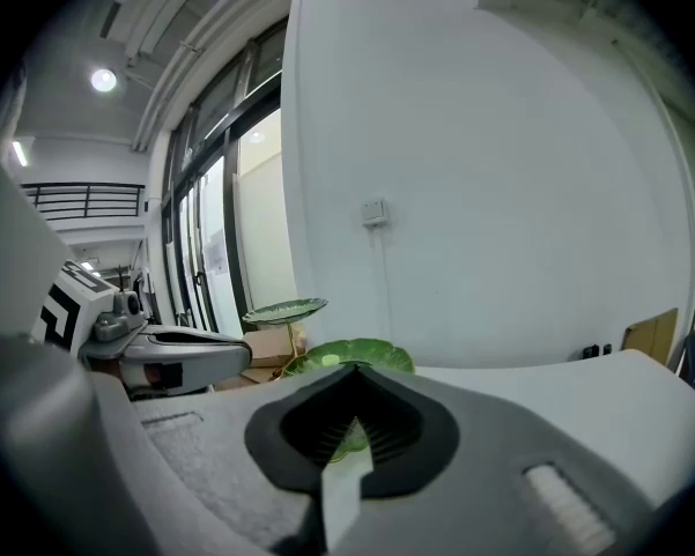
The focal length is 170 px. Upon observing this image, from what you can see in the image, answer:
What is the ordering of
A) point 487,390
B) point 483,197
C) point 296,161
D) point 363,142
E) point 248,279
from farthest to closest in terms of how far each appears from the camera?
point 248,279
point 296,161
point 363,142
point 483,197
point 487,390

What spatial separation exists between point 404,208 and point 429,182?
4.74 inches

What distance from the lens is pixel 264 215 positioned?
48.38 inches

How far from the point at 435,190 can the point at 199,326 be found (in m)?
2.868

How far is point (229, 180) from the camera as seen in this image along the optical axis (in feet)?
4.310

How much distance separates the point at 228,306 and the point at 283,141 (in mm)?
1556

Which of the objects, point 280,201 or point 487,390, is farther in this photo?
point 280,201

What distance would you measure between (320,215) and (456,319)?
2.008 feet

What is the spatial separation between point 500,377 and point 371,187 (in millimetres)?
696

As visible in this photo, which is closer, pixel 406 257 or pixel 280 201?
pixel 406 257

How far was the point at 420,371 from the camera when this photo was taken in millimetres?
449

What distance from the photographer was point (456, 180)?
0.450 metres

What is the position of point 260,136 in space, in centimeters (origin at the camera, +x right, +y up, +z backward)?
(-75.1, 120.8, -118.1)

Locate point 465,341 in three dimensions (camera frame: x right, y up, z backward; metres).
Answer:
(0.392, -0.212, -0.494)

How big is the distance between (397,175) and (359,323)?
1.792ft

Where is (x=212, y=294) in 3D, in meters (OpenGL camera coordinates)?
(-1.515, -0.176, -1.686)

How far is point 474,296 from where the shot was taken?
47.1 cm

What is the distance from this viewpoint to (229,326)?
1.606 meters

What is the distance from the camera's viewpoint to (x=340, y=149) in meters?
0.586

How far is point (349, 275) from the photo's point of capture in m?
0.641

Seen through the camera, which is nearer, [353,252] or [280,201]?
[353,252]

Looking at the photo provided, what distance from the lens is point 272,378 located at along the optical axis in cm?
53.9

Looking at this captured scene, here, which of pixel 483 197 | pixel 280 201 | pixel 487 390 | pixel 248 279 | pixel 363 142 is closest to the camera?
pixel 487 390
